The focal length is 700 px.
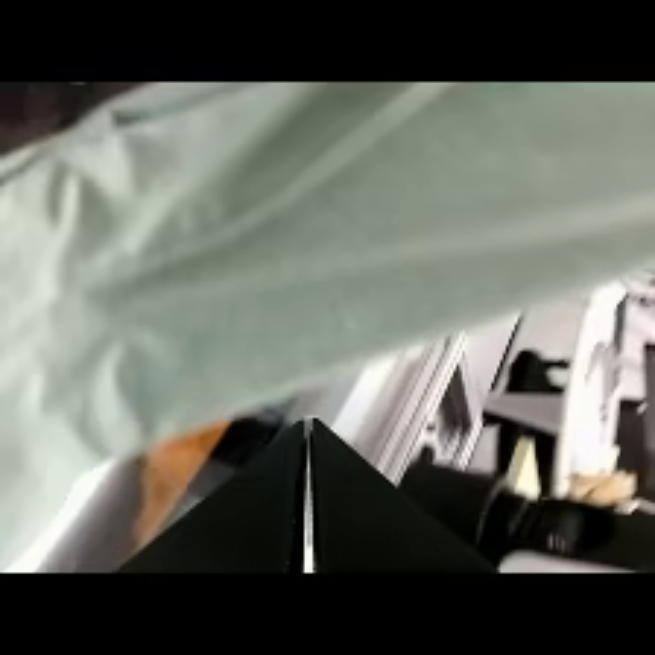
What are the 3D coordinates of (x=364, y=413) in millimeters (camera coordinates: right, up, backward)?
(44, -56, -523)

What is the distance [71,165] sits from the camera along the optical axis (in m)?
0.264

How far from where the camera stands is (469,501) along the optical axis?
20.60 inches

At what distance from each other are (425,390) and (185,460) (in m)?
0.289

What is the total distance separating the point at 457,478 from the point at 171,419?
294mm

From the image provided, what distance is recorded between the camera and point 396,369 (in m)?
0.563

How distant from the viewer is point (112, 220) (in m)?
0.282

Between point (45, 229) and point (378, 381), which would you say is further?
point (378, 381)

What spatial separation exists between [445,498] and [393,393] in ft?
0.302

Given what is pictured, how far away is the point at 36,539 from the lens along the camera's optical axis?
0.285 metres

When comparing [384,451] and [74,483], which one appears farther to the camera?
[384,451]

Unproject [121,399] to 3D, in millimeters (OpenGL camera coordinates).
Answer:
(-79, -26, -300)

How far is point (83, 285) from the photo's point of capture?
0.276m

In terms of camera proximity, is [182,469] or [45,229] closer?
[45,229]

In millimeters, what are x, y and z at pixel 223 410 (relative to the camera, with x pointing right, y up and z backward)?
(-41, -36, -353)

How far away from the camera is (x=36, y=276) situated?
26.1 centimetres

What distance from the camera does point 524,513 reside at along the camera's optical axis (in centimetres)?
52.5

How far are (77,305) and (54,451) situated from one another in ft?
0.194

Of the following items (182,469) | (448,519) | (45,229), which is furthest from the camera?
(448,519)

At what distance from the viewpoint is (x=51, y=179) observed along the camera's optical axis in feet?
0.851

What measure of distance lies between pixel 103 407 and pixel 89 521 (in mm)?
56

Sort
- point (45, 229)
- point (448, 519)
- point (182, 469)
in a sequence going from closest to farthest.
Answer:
point (45, 229) → point (182, 469) → point (448, 519)

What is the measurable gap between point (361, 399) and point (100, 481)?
241 mm
